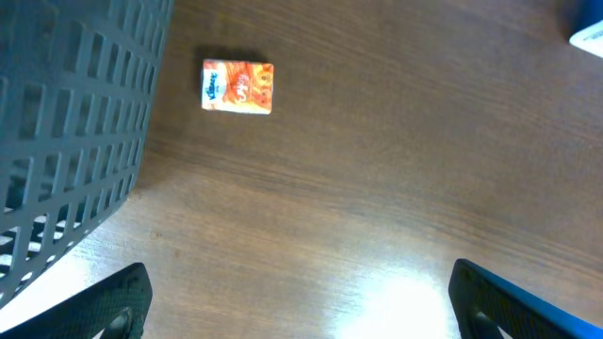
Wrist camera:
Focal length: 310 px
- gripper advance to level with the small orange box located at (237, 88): 25.9 centimeters
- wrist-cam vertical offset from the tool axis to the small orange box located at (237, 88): 0.7 centimeters up
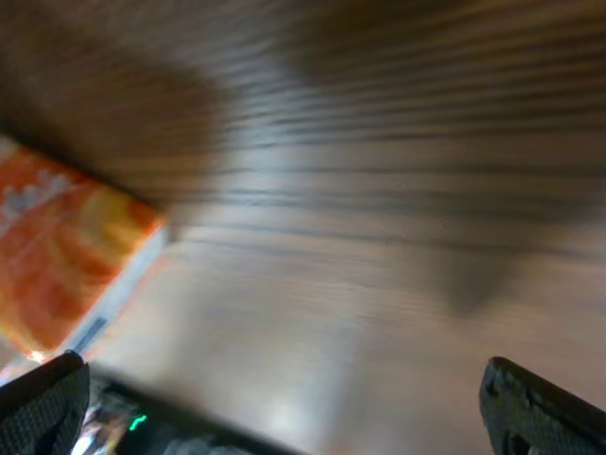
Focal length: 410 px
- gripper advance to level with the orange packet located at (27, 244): 2.7 centimeters
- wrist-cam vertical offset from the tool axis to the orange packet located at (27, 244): 2.0 centimeters up
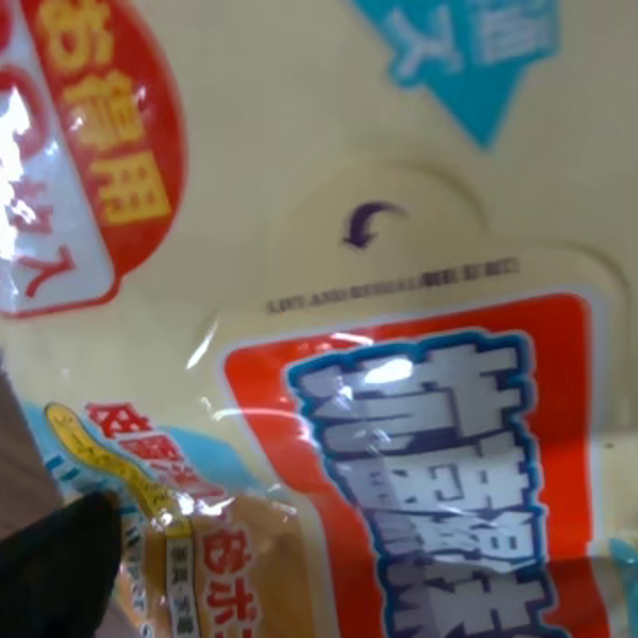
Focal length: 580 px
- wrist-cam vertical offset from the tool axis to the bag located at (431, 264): 4.8 centimeters up
